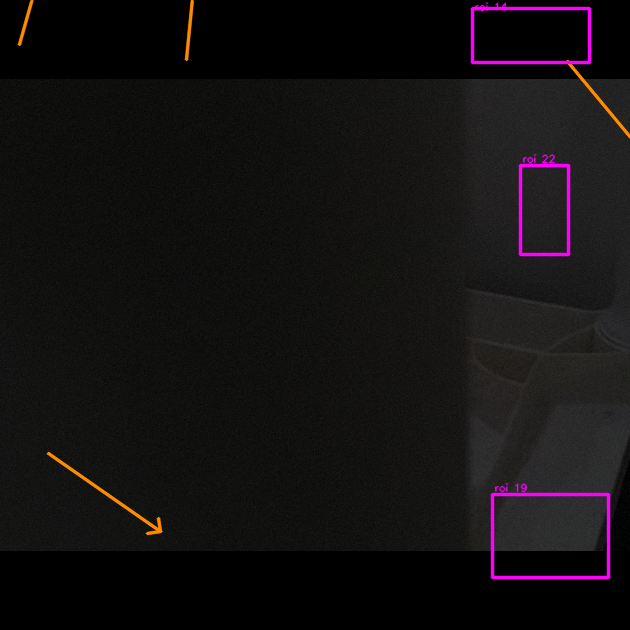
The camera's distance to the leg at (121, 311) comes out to 64 mm.
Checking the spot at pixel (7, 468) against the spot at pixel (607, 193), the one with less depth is the spot at pixel (7, 468).
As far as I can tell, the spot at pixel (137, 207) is 66 mm from the camera.
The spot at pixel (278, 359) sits 68 mm from the camera.
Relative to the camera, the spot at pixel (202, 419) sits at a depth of 62 mm.
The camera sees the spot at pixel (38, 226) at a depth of 64 mm.
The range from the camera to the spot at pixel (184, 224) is 68 mm.
